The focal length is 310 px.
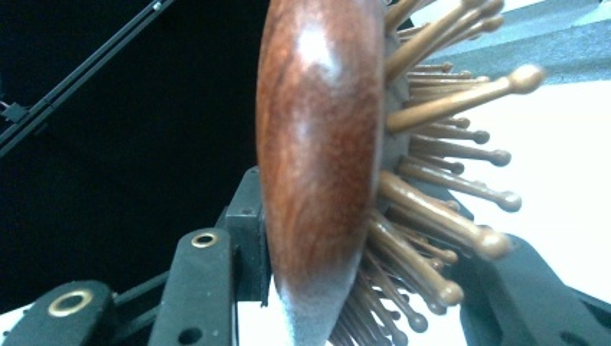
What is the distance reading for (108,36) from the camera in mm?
955

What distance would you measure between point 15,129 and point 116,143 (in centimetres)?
25.1

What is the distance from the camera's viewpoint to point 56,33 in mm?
882

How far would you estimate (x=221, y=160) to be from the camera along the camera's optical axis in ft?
4.189

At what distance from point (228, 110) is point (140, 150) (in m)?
0.357

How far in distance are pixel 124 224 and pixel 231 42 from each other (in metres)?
0.777

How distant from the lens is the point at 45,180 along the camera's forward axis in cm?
93.8

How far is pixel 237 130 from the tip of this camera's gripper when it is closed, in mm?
1227

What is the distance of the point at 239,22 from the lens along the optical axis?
120.6 cm

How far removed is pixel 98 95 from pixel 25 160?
0.890ft

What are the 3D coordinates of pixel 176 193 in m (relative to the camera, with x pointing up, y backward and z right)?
(-0.082, -1.198, -0.492)

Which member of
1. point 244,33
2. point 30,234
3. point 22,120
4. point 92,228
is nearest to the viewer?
point 22,120

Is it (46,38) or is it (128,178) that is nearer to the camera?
(46,38)

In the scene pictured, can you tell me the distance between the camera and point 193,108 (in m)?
1.167

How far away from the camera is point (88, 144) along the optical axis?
0.992m

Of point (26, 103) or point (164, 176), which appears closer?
point (26, 103)

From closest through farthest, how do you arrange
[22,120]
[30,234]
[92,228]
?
1. [22,120]
2. [30,234]
3. [92,228]

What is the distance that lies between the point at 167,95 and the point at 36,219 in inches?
21.82

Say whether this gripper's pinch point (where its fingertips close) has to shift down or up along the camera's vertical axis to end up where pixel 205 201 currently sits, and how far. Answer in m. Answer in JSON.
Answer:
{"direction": "down", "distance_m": 0.109}

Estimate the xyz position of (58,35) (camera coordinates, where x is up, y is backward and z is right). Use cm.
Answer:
(39.0, -88.3, -70.0)

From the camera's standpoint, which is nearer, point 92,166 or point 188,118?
point 92,166

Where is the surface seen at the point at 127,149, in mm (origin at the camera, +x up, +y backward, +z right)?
(80, -1067, -607)

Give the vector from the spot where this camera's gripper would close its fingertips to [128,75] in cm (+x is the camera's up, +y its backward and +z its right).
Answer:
(32.2, -90.1, -58.2)

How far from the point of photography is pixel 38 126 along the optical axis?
87.9 centimetres

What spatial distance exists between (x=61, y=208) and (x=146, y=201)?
24.8 centimetres

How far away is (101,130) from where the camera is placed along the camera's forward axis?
3.297 feet
